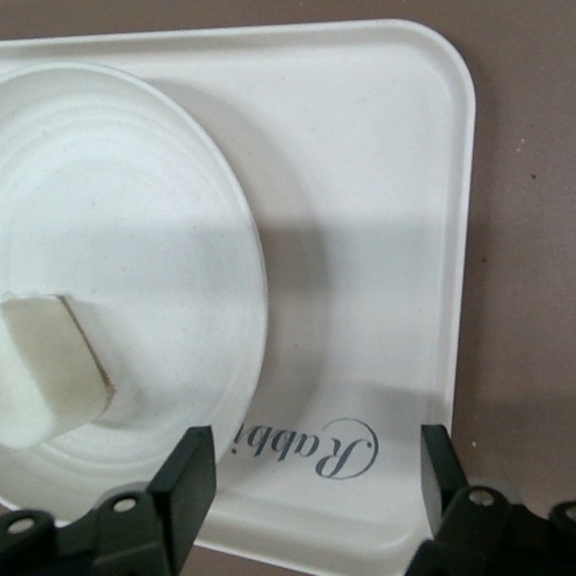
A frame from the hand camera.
(1) Poking the plate at (74, 186) so it moves away from the image's vertical centre line: right or left side?
(a) left (b) right
Solution: b
(2) Panning which way, right or left, would be sensible if you want the plate at (74, 186) centred in the shot?
(a) right (b) left
Solution: b
